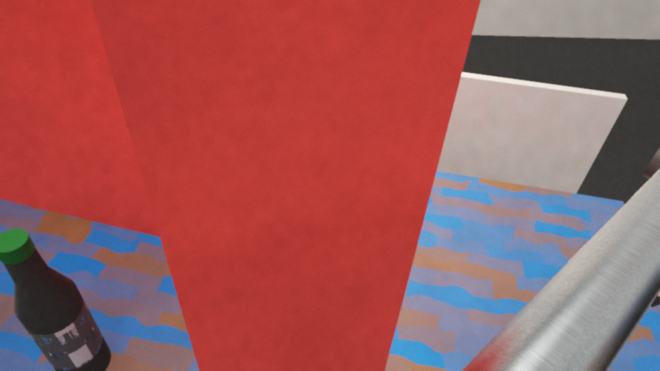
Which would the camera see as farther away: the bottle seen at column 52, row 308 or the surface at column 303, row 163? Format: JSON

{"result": "bottle seen at column 52, row 308"}

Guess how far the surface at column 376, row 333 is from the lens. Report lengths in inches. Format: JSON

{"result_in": 18.1}

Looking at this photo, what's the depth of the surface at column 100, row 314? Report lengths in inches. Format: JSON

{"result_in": 24.9}

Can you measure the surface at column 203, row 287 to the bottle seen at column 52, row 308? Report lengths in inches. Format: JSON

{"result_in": 10.6}

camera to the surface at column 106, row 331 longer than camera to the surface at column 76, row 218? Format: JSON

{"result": false}

